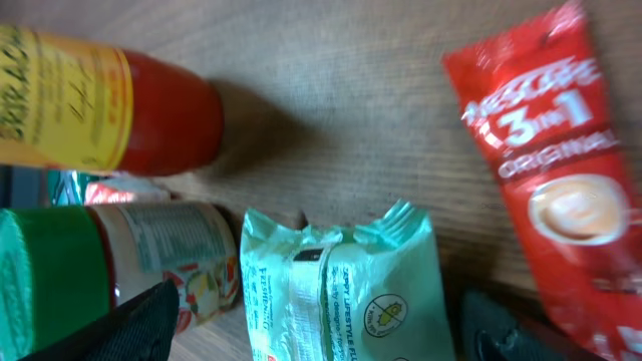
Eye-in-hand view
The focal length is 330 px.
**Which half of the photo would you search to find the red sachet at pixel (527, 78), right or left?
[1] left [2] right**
[2] right

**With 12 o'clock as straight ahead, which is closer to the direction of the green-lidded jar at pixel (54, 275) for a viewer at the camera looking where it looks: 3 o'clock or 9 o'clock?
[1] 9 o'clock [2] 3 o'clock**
[1] 9 o'clock

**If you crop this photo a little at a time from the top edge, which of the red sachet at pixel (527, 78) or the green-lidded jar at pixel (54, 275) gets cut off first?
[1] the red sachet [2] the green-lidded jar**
[1] the red sachet

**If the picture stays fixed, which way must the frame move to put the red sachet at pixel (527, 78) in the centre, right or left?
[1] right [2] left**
[1] right

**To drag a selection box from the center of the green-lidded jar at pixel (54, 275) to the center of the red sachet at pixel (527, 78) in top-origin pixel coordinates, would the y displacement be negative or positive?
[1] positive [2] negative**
[2] negative

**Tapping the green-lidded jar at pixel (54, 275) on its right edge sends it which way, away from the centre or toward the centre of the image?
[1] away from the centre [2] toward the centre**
[1] away from the centre

